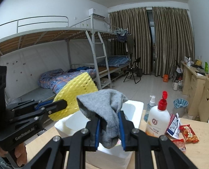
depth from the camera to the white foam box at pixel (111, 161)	13 cm
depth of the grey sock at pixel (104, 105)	11 cm
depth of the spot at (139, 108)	23 cm
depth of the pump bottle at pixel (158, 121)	23 cm
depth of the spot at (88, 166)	20 cm
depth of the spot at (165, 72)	282 cm
